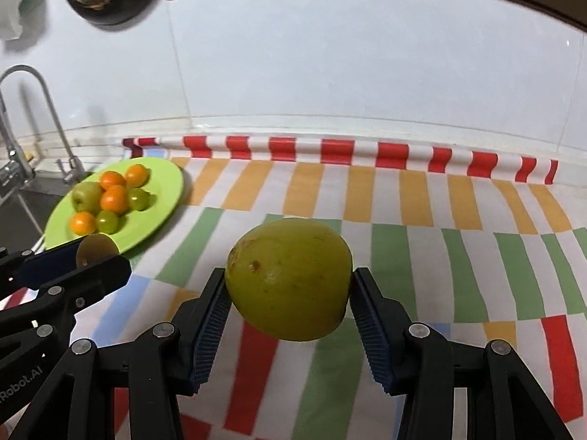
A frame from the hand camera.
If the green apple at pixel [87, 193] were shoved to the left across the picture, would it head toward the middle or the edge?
The edge.
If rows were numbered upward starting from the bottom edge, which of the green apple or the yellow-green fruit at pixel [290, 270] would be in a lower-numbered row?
The yellow-green fruit.
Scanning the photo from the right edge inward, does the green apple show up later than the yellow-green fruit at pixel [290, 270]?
Yes.
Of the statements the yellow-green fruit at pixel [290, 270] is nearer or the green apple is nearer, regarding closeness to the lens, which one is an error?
The green apple is nearer.
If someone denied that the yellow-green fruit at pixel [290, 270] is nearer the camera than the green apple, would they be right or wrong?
Wrong.
